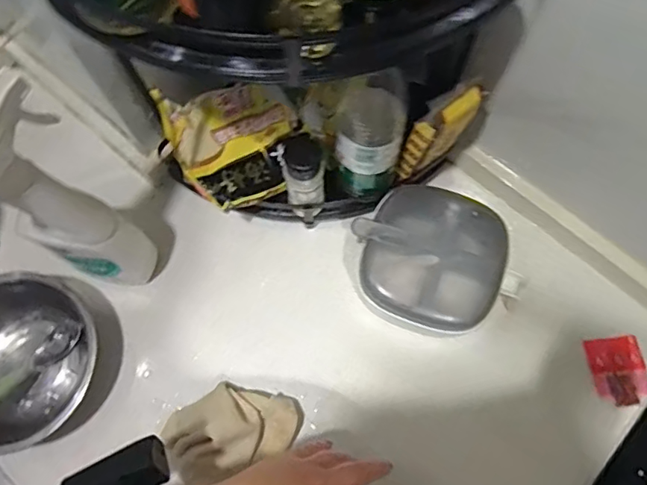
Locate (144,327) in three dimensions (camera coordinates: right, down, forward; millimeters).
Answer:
(-194, 92, 570)

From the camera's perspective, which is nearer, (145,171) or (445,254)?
(445,254)

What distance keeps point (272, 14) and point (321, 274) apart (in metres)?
0.319

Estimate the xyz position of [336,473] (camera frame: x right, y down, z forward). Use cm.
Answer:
(1.0, 16.8, 38.2)

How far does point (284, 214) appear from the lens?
22.72 inches

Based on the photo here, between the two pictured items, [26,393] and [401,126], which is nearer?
[401,126]

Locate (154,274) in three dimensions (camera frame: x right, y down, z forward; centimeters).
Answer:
(-18.8, 3.5, 58.5)

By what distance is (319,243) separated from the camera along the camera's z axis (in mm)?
598

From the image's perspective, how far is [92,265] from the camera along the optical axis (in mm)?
505

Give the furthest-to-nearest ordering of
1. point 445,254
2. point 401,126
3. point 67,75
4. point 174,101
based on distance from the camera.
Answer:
point 67,75, point 174,101, point 445,254, point 401,126

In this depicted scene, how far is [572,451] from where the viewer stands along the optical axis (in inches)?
20.48

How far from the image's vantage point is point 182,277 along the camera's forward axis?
0.589 m

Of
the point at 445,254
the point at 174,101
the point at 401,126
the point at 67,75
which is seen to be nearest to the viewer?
the point at 401,126

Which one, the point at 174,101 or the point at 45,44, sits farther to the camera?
the point at 45,44

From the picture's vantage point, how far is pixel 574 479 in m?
0.511

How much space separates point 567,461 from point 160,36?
52.5 centimetres

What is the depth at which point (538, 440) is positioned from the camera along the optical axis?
1.724 feet

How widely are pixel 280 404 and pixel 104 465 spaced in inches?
6.85

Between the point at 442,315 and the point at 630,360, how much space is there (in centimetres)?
21.4

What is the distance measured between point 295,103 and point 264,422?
33.3 cm

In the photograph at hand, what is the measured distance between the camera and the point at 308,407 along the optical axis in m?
0.546

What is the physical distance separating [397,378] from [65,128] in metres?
0.503

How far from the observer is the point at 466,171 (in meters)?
0.609
